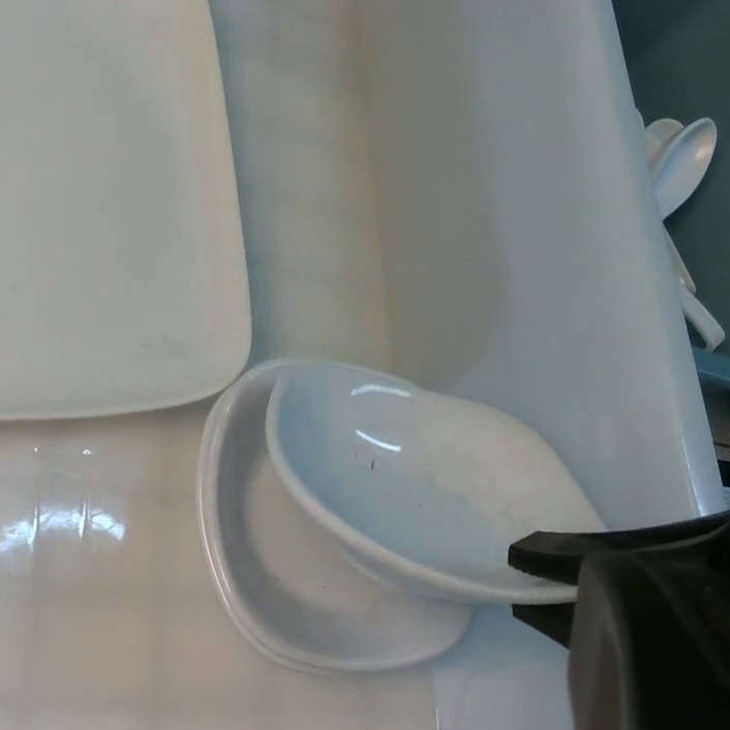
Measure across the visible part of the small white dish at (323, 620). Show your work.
Actual size ≈ 12.4 cm
Opposite edges: (228, 388), (381, 669)
Size in pixels = √((381 − 228)² + (669 − 388)²) = 320 px
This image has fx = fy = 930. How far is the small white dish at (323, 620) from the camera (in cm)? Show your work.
Distance = focal length × actual size ÷ size in pixels = 930 × 12.4 ÷ 320 = 36.0 cm
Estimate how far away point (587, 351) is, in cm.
36.6
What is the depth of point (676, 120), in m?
0.61
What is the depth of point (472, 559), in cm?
33.6
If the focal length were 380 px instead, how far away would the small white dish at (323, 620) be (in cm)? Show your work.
Distance = focal length × actual size ÷ size in pixels = 380 × 12.4 ÷ 320 = 14.7 cm
